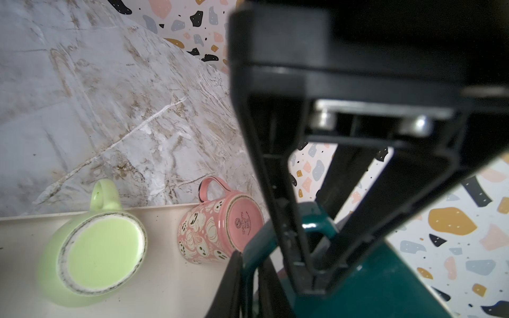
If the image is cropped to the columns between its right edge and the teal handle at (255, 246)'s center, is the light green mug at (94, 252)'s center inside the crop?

no

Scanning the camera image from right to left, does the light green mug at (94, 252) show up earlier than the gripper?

no

